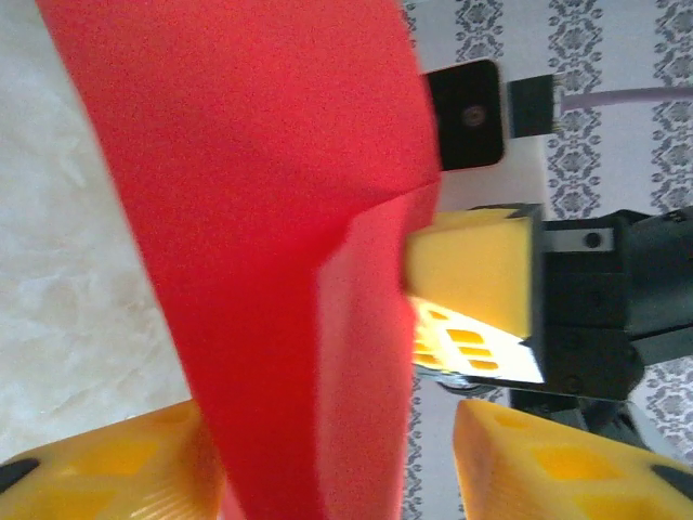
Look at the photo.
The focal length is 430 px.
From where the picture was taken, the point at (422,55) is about 0.687m away.
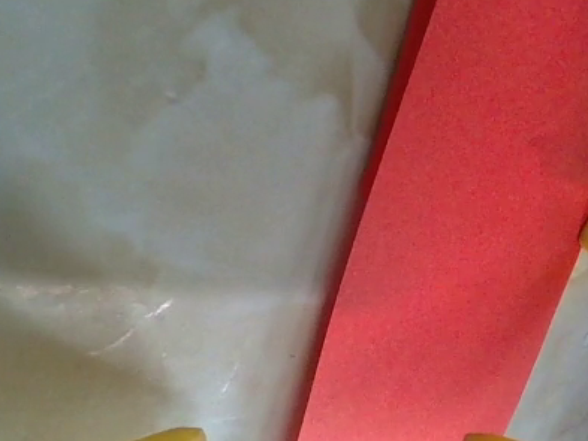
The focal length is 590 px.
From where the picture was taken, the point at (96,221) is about 0.069m away.
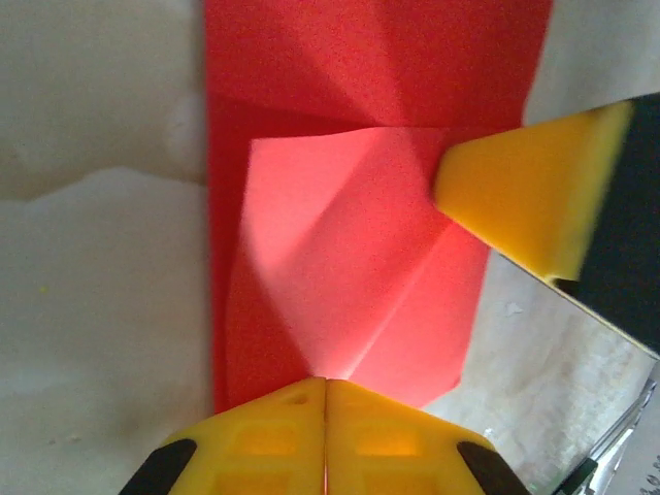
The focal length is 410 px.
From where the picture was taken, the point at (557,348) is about 0.217m away.
